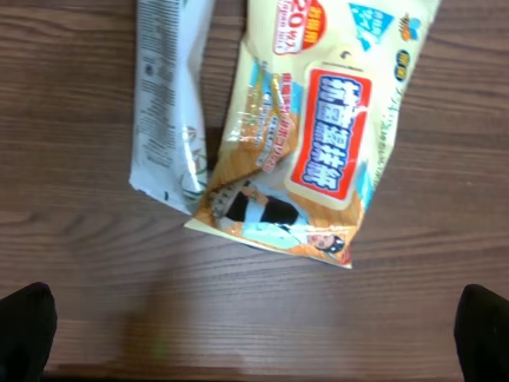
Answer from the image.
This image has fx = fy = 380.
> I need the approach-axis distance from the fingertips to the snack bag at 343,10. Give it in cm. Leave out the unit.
18.6
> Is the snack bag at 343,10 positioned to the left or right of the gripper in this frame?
right
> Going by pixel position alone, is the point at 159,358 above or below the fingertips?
below
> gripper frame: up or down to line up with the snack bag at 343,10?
up
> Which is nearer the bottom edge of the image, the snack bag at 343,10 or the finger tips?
the finger tips
